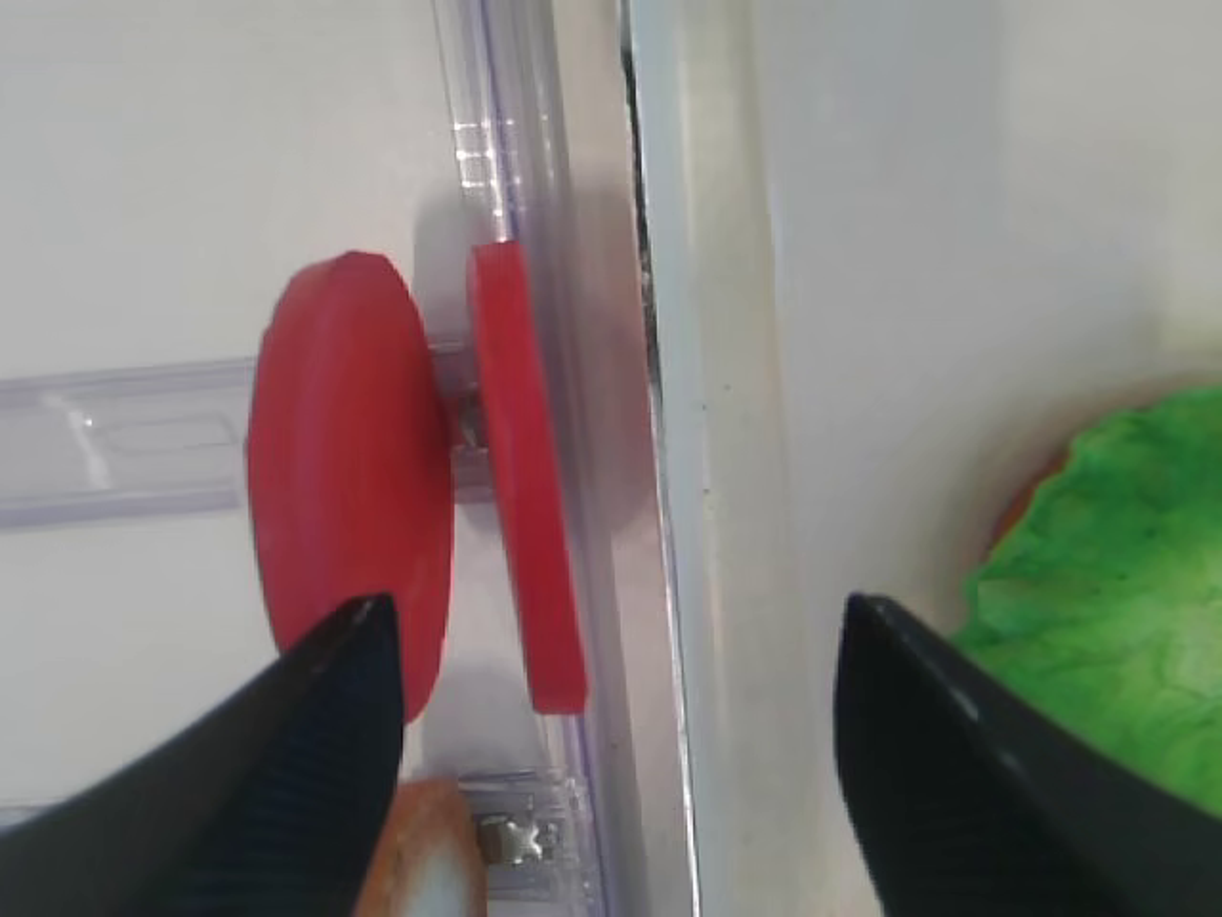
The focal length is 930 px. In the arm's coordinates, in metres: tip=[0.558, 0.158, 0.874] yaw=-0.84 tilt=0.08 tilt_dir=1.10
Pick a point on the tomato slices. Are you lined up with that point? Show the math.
Tomato slices: at (354, 518)
Going straight down, the gripper lands at: (625, 424)
Gap right in the picture ≈ -0.039 m
Gap up in the picture ≈ 0.008 m, ignoring height (the point only appears below the landing spot because of the viewpoint)
Picture right, in the arm's axes = (cos(yaw), sin(yaw)) = (cos(-0.84), sin(-0.84)) = (0.667, -0.745)
Picture up, in the arm's axes = (-sin(yaw), cos(yaw)) = (0.745, 0.667)
Move = gap right * picture right + gap up * picture up = -0.039 * (0.667, -0.745) + 0.008 * (0.745, 0.667) = (-0.020, 0.034) m
New position = tip + move = (0.558, 0.158) + (-0.020, 0.034) = (0.538, 0.192) m
Length of the move = sqrt((-0.020)^2 + 0.034^2) = 0.039 m
Lined up (within 0.02 m)? 0.039 >= 0.02, so no
